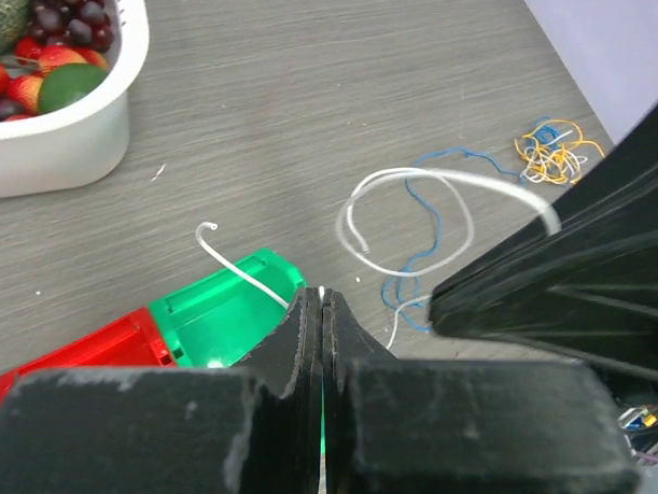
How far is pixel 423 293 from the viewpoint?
48.2 centimetres

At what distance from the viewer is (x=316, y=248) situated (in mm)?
462

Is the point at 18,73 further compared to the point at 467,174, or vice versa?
the point at 467,174

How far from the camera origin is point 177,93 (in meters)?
0.475

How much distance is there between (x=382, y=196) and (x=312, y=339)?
16.67 inches

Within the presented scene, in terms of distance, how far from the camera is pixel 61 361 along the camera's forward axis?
1.065 ft

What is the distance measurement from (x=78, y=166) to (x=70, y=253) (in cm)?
8.3

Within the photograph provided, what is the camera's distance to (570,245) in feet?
0.374

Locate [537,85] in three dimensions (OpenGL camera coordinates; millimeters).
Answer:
(331, 256, -665)

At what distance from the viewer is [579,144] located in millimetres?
646

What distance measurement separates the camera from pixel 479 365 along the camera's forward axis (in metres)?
0.035

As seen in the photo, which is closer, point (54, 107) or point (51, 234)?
point (54, 107)

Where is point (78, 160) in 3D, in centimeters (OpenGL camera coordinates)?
(-21.1, 7.3, -35.4)

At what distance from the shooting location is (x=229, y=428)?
33 millimetres

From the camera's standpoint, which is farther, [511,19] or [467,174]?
[511,19]

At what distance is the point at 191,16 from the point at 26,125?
31.4 centimetres

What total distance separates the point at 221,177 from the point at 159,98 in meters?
0.114

